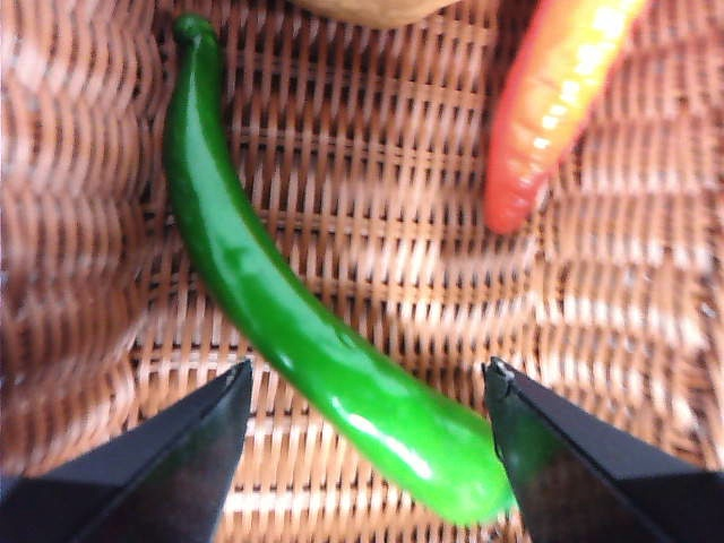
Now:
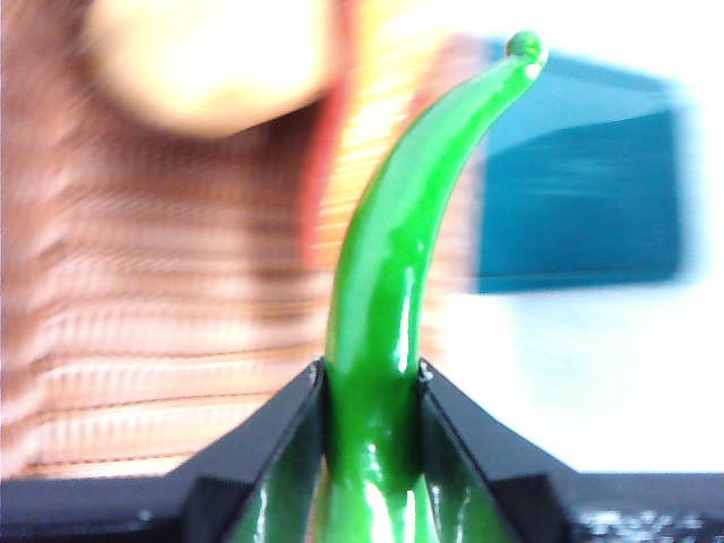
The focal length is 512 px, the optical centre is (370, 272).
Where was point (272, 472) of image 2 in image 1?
on the gripper
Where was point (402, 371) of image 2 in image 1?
moved
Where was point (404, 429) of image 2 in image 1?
moved
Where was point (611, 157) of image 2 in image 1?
out of view
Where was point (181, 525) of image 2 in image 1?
on the gripper
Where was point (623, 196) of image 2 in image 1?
out of view
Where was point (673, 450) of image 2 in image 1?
out of view
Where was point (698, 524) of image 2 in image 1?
on the gripper
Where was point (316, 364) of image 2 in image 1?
moved
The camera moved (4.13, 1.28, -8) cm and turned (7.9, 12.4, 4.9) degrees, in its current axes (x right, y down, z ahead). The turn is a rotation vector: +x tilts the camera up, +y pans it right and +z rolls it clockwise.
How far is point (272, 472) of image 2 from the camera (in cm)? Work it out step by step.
Same point in image 1: it moves with the camera, so can't triangulate
Depth by eye ~ 8.5 cm
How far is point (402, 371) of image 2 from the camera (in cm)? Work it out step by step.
Same point in image 1: it moved, so can't triangulate
Depth by eye ~ 11.2 cm
